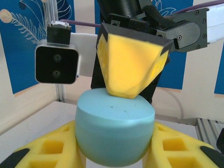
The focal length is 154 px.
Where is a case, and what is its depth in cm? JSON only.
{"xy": [115, 131], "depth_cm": 6.0}
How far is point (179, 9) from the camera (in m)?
0.605
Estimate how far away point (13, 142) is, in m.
0.538
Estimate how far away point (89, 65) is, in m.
0.178
